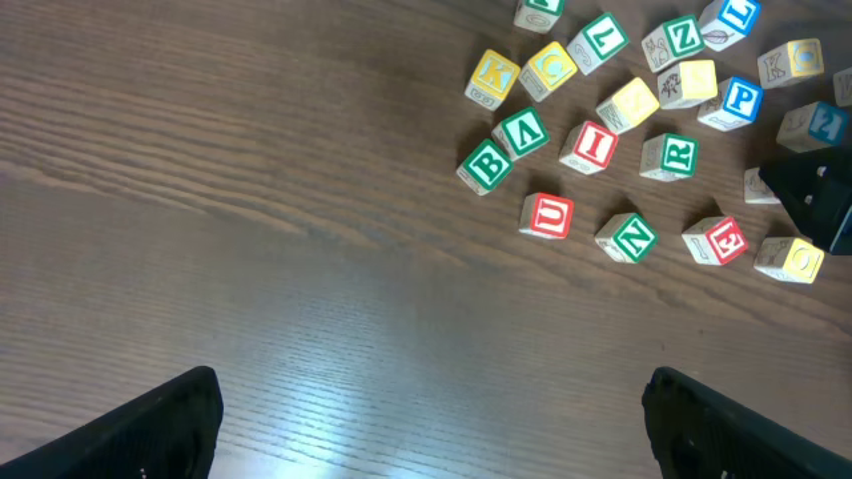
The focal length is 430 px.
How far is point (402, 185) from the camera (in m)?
0.353
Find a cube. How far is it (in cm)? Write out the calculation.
Position in the image: (599, 41)
Opposite edges: (584, 27), (609, 59)
Span in the image = √((609 − 584)² + (59 − 27)²) = 41 px
Real span ≈ 3.1 cm
Distance = focal length × real span / span in the image = 430 × 3.1 / 41 = 32.5 cm
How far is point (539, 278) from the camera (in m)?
0.363
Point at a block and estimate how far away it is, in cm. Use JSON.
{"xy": [788, 260], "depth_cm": 35.1}
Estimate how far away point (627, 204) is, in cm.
37.1
